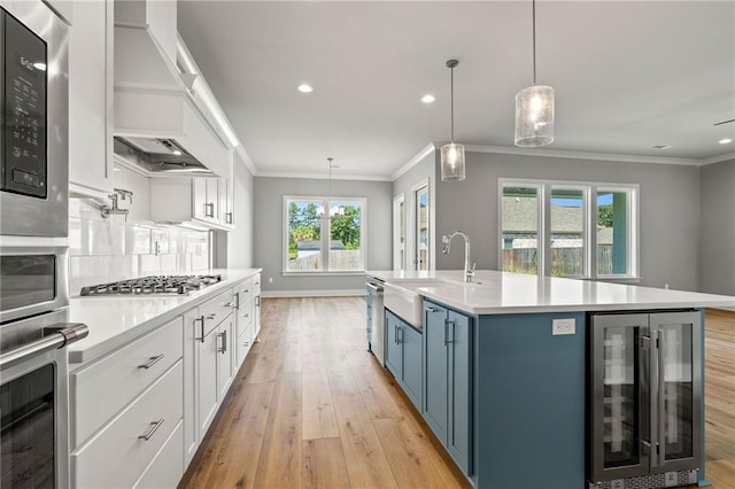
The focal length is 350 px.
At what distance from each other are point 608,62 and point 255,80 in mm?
3242

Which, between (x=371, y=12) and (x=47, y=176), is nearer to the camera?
(x=47, y=176)

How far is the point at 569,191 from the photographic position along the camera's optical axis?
6.10 meters

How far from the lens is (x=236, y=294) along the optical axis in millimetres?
2844

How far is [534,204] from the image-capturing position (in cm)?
599

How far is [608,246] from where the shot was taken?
6285mm

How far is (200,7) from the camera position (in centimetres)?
233

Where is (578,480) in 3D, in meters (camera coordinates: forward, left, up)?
(1.59, -0.96, -1.07)

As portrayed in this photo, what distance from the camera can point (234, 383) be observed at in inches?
115

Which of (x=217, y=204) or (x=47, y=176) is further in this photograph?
(x=217, y=204)

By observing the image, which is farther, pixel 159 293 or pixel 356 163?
pixel 356 163

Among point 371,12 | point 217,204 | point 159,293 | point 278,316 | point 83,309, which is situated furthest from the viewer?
point 278,316

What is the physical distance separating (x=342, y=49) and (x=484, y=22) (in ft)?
3.62

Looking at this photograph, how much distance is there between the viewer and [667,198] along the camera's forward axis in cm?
637

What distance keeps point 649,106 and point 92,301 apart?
5.52 metres

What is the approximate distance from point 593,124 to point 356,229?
196 inches

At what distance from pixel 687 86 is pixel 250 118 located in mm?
4841

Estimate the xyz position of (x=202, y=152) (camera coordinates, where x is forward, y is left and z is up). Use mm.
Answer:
(2135, 1007, 565)

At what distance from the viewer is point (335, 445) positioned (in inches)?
80.2

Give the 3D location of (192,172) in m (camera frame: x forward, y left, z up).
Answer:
(2.52, 1.27, 0.52)

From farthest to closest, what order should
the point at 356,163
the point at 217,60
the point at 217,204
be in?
the point at 356,163 → the point at 217,204 → the point at 217,60

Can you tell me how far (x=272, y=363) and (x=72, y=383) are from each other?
273 cm

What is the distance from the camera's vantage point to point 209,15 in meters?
2.42
